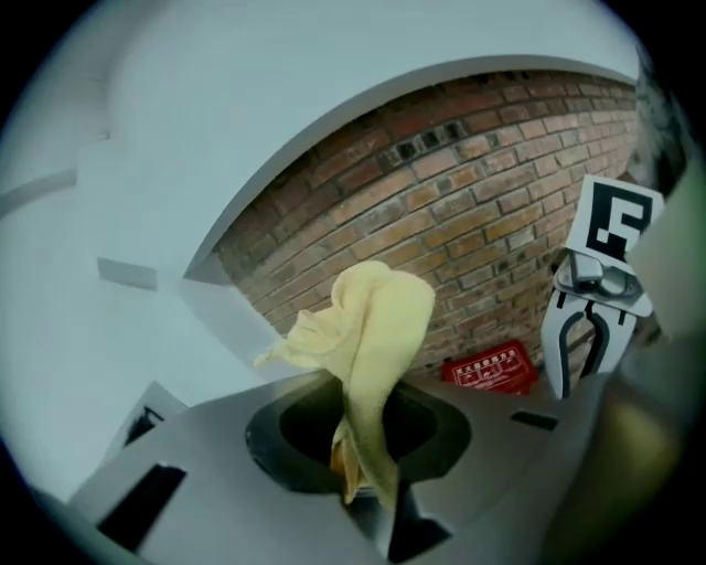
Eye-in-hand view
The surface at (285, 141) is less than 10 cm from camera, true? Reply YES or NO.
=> NO
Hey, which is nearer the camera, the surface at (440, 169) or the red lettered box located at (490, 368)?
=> surface at (440, 169)
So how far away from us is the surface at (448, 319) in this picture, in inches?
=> 21.2
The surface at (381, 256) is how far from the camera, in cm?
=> 46.4
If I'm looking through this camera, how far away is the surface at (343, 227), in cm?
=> 43.9
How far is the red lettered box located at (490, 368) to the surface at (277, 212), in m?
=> 0.959
